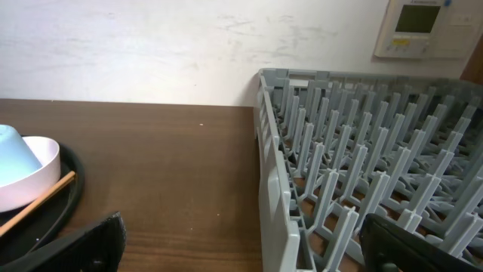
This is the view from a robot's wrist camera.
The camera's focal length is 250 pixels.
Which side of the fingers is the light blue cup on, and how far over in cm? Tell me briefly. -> 27.7 centimetres to the left or so.
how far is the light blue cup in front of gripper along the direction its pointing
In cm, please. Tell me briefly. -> Roughly 18.9 centimetres ahead of the tips.
